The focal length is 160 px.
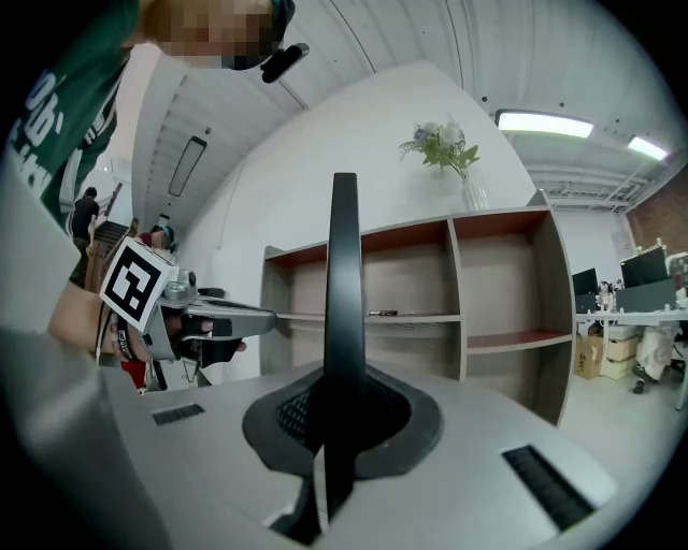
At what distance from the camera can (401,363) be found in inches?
17.01

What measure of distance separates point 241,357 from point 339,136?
1.466 meters

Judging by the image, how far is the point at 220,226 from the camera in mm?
1420

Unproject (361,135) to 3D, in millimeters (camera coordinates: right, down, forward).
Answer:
(75, -716, 698)

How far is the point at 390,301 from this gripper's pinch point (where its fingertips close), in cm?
40.6

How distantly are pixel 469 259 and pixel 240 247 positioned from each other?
131.0cm

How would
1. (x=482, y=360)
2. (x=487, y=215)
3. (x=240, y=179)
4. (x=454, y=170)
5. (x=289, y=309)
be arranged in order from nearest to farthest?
(x=487, y=215)
(x=482, y=360)
(x=454, y=170)
(x=289, y=309)
(x=240, y=179)

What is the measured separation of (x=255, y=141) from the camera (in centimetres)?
151.3

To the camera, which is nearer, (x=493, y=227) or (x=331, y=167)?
(x=493, y=227)

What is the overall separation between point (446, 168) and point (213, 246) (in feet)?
6.609

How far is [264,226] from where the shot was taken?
0.930 metres

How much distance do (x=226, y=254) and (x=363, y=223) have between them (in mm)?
1231

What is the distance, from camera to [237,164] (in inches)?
68.30

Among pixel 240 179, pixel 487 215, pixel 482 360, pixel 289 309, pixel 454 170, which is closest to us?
pixel 487 215

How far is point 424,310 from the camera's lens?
434mm

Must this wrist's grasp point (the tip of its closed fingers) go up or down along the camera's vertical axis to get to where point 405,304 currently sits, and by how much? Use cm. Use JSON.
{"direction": "down", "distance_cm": 4.0}

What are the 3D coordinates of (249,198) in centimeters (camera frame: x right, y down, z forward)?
(-80.8, -62.4, 116.4)

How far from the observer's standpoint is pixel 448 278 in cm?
41.8

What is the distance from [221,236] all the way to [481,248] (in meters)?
1.869

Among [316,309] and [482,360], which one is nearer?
[482,360]

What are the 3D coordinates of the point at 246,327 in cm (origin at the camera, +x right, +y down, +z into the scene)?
(-11.3, 6.0, 16.1)

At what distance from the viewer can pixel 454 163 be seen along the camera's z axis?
0.361m

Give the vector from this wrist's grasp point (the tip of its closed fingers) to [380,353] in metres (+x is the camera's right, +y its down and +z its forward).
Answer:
(0.108, 0.196, 0.361)

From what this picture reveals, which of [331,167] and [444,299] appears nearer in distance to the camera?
[444,299]

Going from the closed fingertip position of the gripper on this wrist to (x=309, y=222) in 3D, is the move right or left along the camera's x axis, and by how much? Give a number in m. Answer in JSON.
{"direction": "left", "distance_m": 0.173}

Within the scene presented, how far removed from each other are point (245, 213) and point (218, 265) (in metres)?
0.541

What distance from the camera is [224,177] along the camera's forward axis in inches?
77.26
